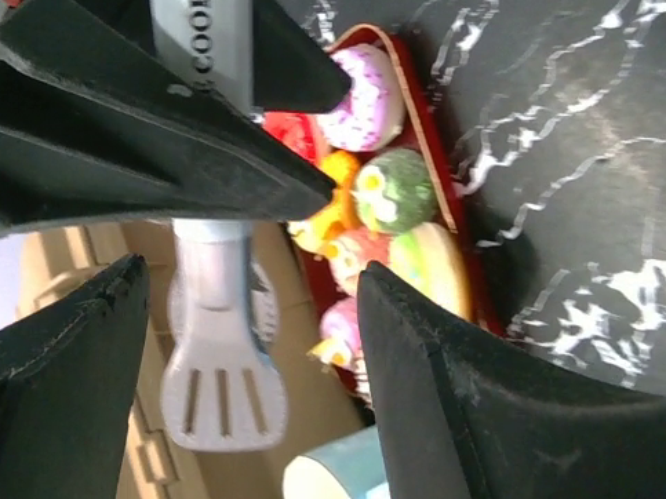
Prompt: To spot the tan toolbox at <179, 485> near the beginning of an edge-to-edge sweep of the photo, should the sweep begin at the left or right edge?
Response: Left

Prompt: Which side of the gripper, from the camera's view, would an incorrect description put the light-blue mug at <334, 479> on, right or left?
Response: Left

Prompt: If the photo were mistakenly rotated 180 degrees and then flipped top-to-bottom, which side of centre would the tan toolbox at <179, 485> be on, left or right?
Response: Right

